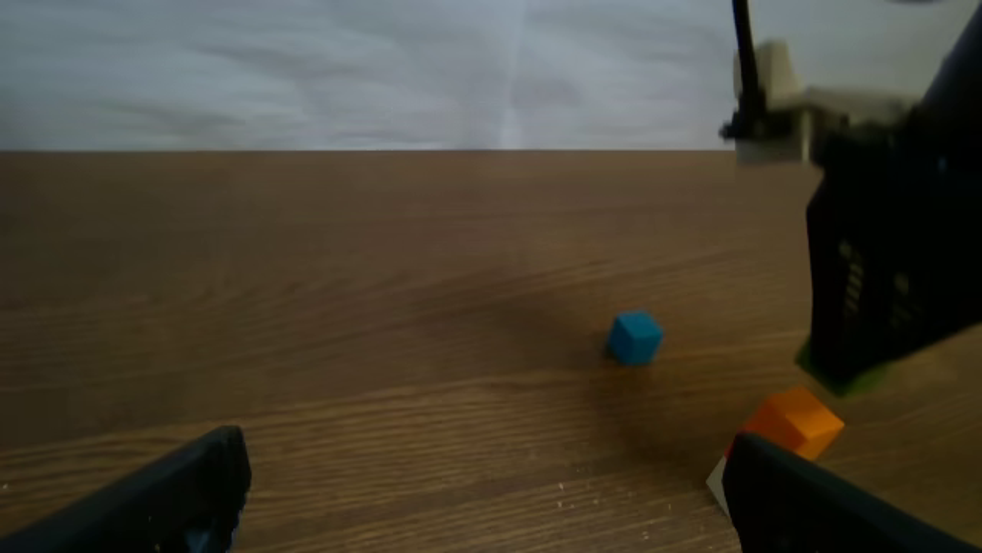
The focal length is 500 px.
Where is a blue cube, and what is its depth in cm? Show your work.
Location: (632, 337)
Opposite edges: (606, 337), (662, 337)
Size in the image = 662 - 606 = 56 px
Actual size ≈ 3.9 cm
Depth = focal length * actual size / size in the image = 500 * 3.9 / 56 = 34.8 cm
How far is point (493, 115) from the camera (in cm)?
63.6
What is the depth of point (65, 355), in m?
0.310
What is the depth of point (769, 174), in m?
0.719
